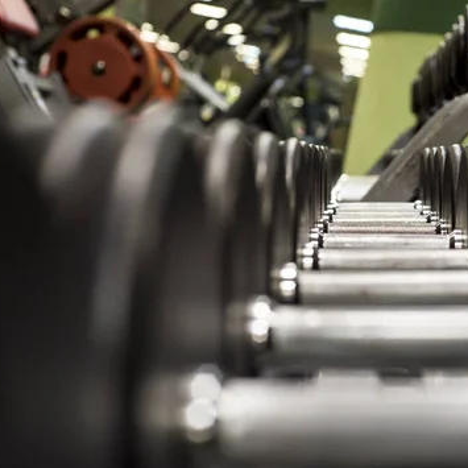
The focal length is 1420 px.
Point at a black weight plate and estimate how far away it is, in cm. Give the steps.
Position in the image: (234, 226)
Opposite edges: (228, 120), (241, 373)
Size in pixels = sqrt((241 - 228)**2 + (373 - 120)**2) = 253 px
True size ~ 11.3 cm
Depth = focal length * true size / size in pixels = 1420 * 11.3 / 253 = 63.4 cm
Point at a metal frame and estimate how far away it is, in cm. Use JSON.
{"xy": [430, 136], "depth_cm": 177.2}
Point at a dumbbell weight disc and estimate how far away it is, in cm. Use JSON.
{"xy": [160, 303], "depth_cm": 50.3}
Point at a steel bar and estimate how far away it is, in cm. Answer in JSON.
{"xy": [426, 426], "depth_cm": 53.4}
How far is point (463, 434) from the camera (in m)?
0.53
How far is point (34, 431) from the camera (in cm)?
46.3
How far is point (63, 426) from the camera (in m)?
0.46
